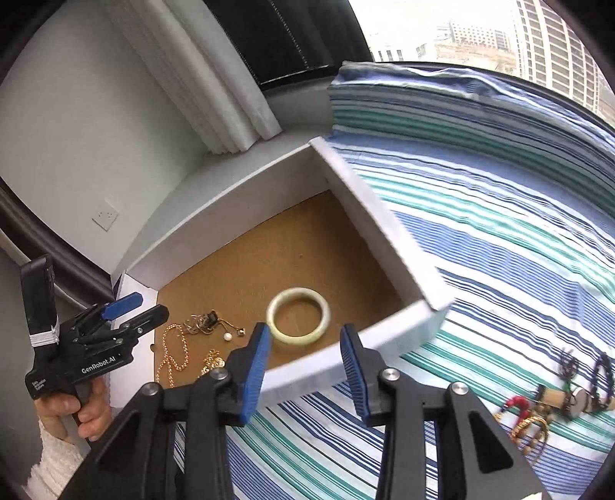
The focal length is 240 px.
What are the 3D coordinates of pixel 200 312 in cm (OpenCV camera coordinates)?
(-17.4, 8.0, 36.1)

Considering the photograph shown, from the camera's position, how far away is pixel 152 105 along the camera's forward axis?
575 mm

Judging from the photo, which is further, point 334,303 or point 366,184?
point 334,303

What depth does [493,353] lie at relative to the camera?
0.18 meters

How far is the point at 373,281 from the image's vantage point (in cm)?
27.6

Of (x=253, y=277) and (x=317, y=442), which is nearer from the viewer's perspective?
(x=317, y=442)

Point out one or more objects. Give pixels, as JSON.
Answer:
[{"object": "gold bead chain", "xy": [173, 358]}]

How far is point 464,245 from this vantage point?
252 millimetres

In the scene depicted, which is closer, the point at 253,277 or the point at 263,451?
the point at 263,451

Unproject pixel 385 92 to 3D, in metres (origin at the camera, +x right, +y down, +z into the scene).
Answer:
(0.162, -0.345, 0.358)

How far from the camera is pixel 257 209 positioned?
0.40 metres

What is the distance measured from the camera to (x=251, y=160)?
1.941ft

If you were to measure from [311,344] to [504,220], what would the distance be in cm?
31.6

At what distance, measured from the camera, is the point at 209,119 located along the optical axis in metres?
0.59

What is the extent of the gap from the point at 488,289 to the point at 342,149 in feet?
1.26

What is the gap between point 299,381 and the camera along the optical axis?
0.16m

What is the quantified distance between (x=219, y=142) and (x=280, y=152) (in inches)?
11.34

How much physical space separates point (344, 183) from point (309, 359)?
0.595 ft
